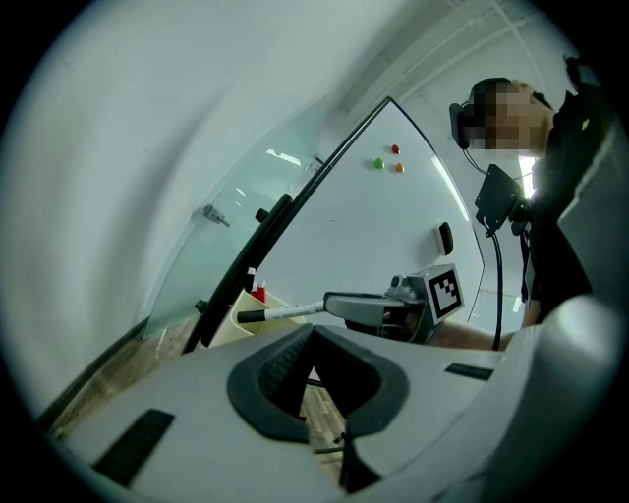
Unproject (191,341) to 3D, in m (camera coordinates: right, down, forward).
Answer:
(-0.231, 0.173, 0.208)

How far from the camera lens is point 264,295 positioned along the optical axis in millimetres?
210

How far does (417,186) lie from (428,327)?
0.384 m

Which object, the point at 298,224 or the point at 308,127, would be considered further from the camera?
the point at 308,127

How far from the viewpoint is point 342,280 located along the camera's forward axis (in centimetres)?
30.3

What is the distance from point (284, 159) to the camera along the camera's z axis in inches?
39.01

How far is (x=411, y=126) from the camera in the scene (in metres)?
0.351

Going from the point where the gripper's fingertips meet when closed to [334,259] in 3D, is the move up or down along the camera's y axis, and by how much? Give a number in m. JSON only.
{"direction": "up", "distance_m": 0.035}

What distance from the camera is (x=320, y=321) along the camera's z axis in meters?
0.292

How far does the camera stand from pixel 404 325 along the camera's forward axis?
16.9 cm

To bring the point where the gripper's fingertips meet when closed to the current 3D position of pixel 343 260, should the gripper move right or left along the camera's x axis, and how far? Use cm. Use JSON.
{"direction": "right", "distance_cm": 5.4}

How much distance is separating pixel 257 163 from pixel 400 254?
99.8cm

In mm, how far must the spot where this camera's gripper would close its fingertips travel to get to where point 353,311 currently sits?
81

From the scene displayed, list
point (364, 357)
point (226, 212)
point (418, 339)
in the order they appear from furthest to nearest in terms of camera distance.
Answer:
point (226, 212), point (418, 339), point (364, 357)

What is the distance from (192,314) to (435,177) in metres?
1.664

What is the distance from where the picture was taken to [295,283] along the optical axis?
0.274m

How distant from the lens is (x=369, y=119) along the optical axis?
303 millimetres

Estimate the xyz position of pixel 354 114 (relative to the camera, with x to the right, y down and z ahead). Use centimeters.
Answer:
(52.8, -174.8, 147.0)

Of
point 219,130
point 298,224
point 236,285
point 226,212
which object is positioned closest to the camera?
point 236,285

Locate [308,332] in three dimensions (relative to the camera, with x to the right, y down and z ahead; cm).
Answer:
(-0.3, 5.6, 9.3)

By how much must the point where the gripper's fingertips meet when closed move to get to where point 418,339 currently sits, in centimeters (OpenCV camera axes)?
(14.1, 7.3, 5.6)

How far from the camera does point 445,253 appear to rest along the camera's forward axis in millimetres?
377

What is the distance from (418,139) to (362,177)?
320 millimetres

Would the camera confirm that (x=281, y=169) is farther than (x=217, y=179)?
Yes

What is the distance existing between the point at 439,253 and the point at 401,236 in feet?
0.682

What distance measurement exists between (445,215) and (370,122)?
39.5cm

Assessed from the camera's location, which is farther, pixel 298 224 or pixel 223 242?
pixel 223 242
